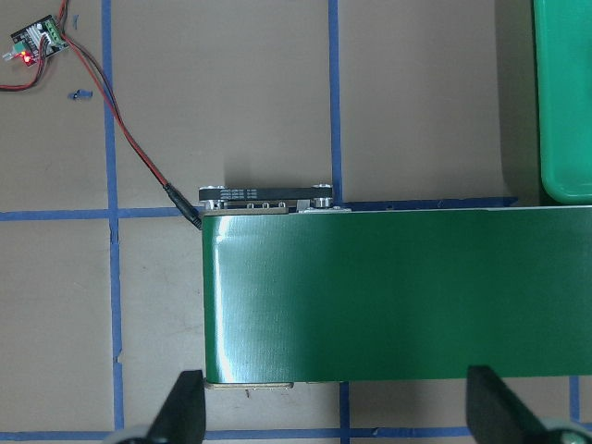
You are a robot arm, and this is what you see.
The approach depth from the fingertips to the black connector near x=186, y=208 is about 29 cm.
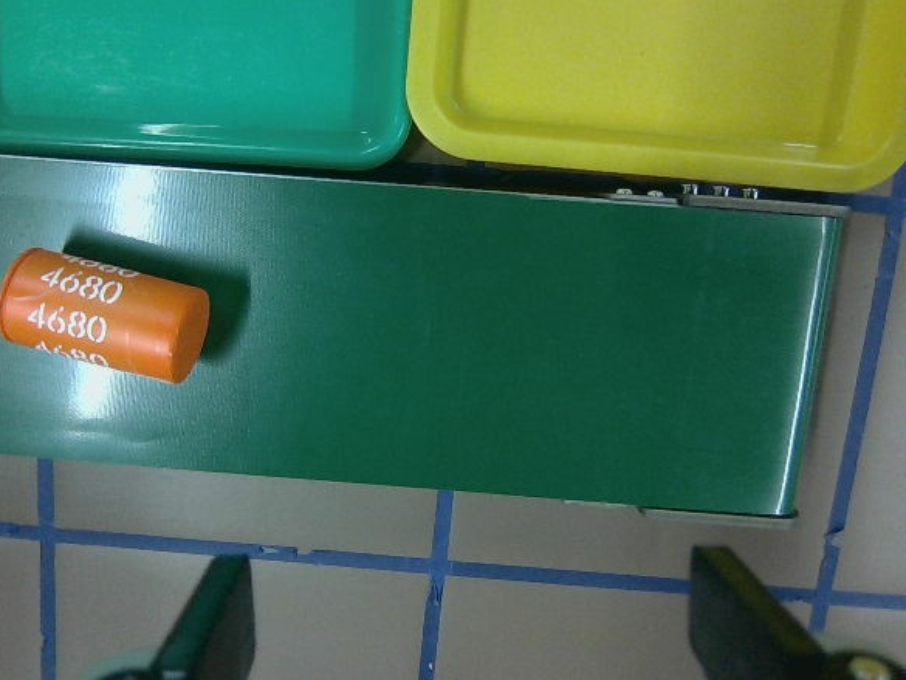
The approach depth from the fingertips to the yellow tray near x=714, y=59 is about 25 cm.
